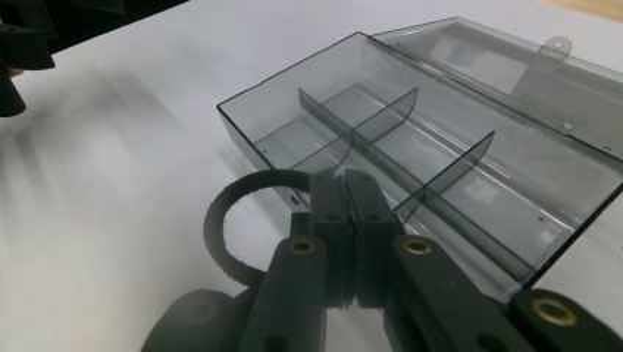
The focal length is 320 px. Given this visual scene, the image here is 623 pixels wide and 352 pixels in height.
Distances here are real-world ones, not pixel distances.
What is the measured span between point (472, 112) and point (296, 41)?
0.199m

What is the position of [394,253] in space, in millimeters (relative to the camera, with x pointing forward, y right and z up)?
(68, 18, -17)

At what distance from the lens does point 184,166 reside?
0.771 feet

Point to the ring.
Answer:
[221,220]

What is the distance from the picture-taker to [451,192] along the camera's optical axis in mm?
190

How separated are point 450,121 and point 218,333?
0.201 metres

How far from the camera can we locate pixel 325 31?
1.078 feet

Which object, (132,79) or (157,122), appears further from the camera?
(132,79)

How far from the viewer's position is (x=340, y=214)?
0.080 m

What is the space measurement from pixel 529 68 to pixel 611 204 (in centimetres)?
12.5

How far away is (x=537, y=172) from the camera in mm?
177

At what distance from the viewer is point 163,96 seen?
293 millimetres

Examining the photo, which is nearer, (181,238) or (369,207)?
(369,207)

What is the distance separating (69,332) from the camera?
0.170 metres

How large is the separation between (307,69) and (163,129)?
0.130 metres

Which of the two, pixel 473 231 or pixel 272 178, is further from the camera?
pixel 473 231

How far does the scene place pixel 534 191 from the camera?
0.595 feet

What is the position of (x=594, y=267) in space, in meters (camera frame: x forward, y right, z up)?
(0.156, 0.140, -0.046)
